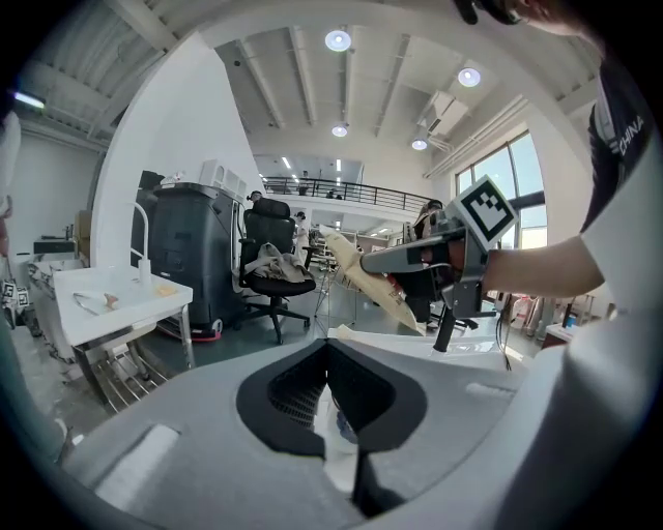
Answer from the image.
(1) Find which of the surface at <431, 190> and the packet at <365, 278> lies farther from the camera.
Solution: the surface at <431, 190>
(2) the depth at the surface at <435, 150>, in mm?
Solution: 4868 millimeters
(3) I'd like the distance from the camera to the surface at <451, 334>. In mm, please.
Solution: 381 millimeters
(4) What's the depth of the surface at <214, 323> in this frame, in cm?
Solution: 91.6 centimeters
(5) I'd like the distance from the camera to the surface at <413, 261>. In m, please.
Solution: 0.164 meters
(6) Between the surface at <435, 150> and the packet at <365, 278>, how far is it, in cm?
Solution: 792.1 centimeters
